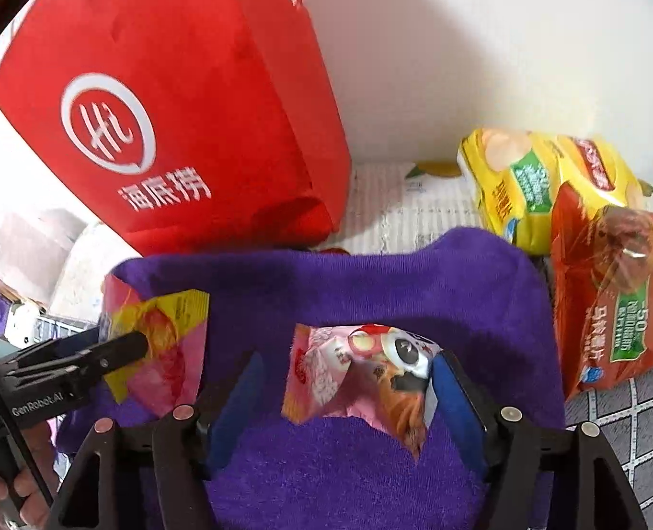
**Question:** Tell me how far into the scene the spot at pixel (477,423) sits, measured from the camera. I need it in cm. Leave out the unit.
**Answer:** 6.5

**Question:** Tell me how far into the scene the spot at pixel (391,512) sits, measured from the camera. I need it in cm. Leave out the unit.
**Answer:** 11.6

**Question:** Tell me how far into the scene the spot at pixel (497,429) sits, measured from the camera. I need it in cm. Leave out the unit.
**Answer:** 6.1

**Question:** Tell me how far into the scene the spot at pixel (260,42) sits, measured from the camera. I need it in cm. Leave out the unit.
**Answer:** 10.0

**Question:** Tell me how far into the scene the spot at pixel (421,425) sits, measured from the camera. I need it in cm. Leave out the unit.
**Answer:** 10.0

**Question:** Tell me how far into the scene the spot at pixel (369,455) sits, measured from the camera. I need it in cm. Leave out the unit.
**Answer:** 13.8

**Question:** Work out how far the spot at pixel (290,139) is from the camera's viewpoint. I need it in cm. Leave out the unit.
**Answer:** 14.3

**Question:** Distance, the spot at pixel (421,425) to the spot at pixel (497,429) in cm? Leave out the unit.
**Answer:** 4.4

